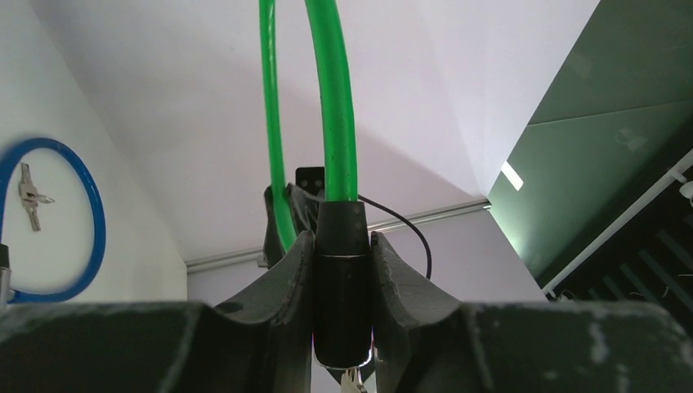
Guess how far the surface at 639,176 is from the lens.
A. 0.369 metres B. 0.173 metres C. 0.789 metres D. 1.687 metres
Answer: D
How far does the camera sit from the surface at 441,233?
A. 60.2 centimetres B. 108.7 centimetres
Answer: B
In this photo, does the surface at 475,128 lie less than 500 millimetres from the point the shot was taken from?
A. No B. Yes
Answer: A
